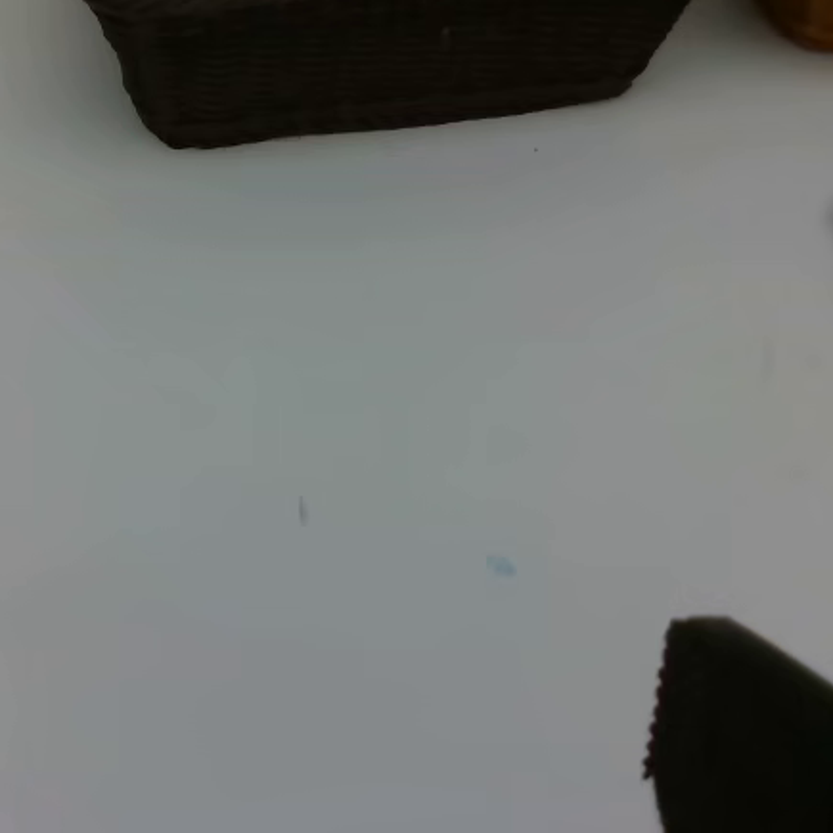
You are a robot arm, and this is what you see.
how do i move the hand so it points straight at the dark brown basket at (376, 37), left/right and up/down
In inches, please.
right by 2.0, up by 0.6
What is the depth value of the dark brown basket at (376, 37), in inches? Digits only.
19.5
